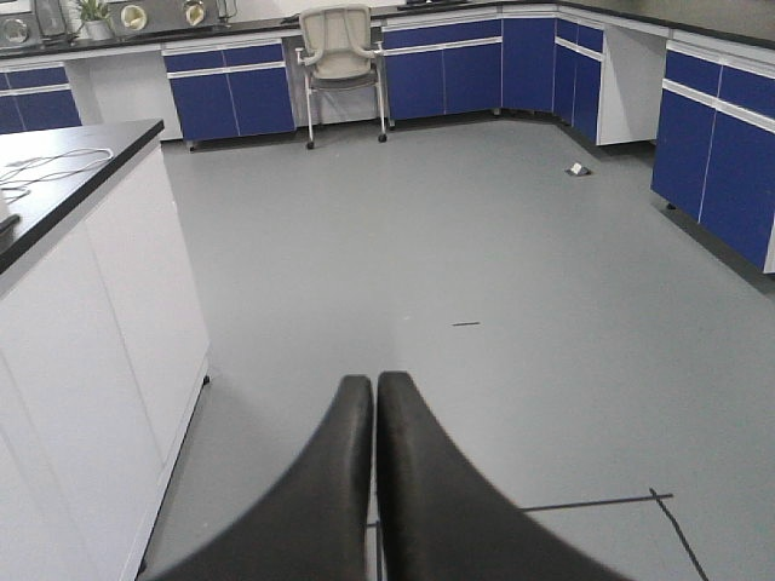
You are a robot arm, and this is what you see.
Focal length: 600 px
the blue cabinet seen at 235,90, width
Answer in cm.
Best guess: 78.7cm.
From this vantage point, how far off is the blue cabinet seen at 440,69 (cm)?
Around 413.2cm.
